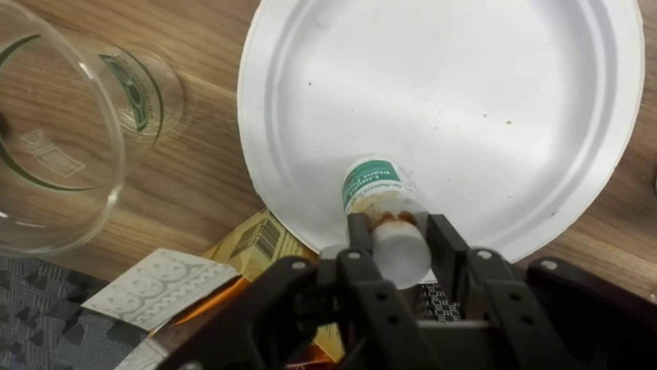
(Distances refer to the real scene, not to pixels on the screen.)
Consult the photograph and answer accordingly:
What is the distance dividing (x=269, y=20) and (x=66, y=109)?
0.475 ft

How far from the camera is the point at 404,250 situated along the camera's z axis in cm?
15.3

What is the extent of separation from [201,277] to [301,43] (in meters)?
0.137

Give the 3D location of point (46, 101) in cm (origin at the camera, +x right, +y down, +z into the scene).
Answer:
(-17.9, -5.4, 23.8)

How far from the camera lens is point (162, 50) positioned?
0.223 meters

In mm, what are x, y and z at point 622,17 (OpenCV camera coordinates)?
(146, -85, 189)

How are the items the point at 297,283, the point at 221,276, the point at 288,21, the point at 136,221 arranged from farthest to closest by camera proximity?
the point at 136,221 > the point at 288,21 > the point at 221,276 > the point at 297,283

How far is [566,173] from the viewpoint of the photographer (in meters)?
0.222

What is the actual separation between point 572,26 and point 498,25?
35mm

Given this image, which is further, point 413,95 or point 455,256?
point 413,95

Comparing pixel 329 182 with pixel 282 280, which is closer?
pixel 282 280

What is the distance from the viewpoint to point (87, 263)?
28.4cm

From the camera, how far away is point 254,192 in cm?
25.4

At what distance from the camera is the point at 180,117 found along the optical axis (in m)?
0.233

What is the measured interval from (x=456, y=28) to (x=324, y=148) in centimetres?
10.2

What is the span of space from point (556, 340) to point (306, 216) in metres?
0.177

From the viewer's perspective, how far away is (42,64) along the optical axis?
0.229 m

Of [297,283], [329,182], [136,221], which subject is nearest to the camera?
[297,283]

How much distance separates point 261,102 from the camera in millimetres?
218

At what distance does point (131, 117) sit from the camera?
0.158 meters

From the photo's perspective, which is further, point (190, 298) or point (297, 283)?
point (190, 298)

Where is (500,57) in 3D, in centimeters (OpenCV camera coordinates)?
(9.7, -7.3, 21.4)

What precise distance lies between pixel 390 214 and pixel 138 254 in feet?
0.672
